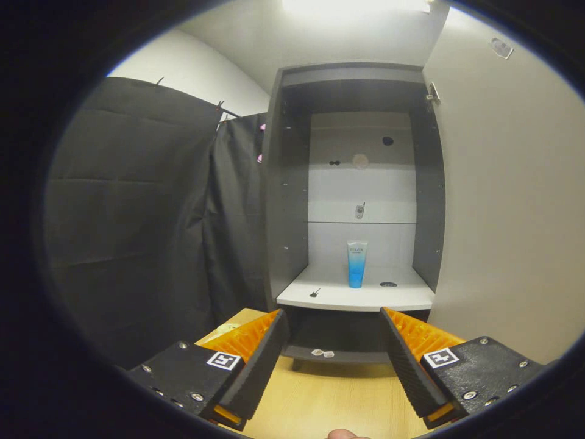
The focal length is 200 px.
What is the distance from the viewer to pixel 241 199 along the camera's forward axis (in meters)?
0.997

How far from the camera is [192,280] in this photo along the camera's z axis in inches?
35.79

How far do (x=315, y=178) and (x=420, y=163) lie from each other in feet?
1.087

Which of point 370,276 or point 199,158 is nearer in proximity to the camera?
point 370,276

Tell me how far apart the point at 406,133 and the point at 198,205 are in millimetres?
1028

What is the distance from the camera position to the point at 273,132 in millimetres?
387

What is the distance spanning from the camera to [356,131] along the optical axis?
590mm

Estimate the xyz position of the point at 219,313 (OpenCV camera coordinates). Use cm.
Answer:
(-44.8, 59.4, 97.2)

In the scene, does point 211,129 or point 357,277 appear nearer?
point 357,277

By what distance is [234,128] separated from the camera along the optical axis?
1.086 m

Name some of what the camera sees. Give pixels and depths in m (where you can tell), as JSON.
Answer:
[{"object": "bench", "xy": [331, 396]}, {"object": "tube", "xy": [357, 263], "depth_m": 0.429}, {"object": "cabinet", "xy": [286, 201], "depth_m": 0.469}, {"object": "shelf", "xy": [336, 295], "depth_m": 0.397}, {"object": "door", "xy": [520, 208]}]

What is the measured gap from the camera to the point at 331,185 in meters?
0.614

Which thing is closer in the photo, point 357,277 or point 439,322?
point 439,322

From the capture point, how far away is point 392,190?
54.7cm

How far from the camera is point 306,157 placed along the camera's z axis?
61.2 cm

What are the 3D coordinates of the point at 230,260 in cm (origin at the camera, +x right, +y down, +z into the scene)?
(-32.3, 23.2, 96.8)

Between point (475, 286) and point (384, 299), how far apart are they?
0.723ft

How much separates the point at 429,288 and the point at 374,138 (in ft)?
1.799
